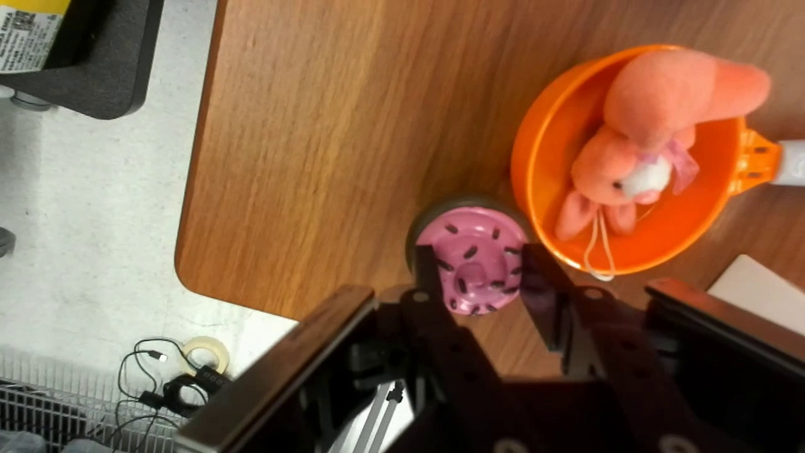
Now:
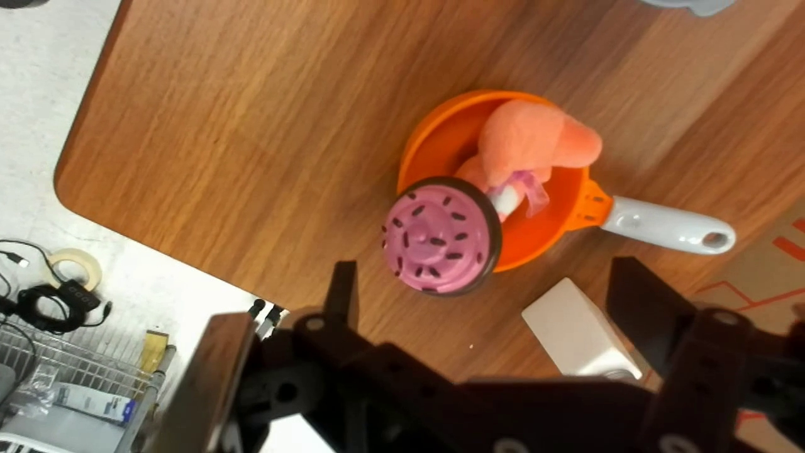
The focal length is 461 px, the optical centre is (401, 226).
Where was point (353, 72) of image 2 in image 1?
[440, 82]
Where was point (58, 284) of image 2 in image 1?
[194, 372]
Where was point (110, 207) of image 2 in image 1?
[229, 281]
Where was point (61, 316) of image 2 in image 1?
[202, 401]
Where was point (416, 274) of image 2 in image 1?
moved
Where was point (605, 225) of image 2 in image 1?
[778, 179]
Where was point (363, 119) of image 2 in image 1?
[460, 130]
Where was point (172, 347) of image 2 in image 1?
hidden
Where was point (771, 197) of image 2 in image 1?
out of view
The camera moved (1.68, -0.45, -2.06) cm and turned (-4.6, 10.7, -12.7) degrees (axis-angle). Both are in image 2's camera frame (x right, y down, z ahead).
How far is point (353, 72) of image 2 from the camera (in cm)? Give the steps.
Same point in image 1: (440, 82)
Lens distortion: small
Corrected for the turn = (440, 82) rotated by (4.6, -10.7, 12.7) degrees = (390, 44)
Parallax in x = 390 - 353 = 37 px
Pixels from centre = 390 - 401 = -11 px
Depth = (focal length * move right - pixels from centre * move ahead) / parallax = (461 * 1.68 - (-11) * (-2.06)) / 37 = (774.48 - 22.66) / 37 = 751.82 / 37 = 20.3 cm
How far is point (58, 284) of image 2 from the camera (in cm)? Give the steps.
Same point in image 1: (194, 372)
Lens distortion: small
Corrected for the turn = (194, 372) rotated by (4.6, -10.7, 12.7) degrees = (59, 283)
Parallax in x = 59 - 58 = 1 px, too small to triangulate
Depth by eye: about 104.3 cm
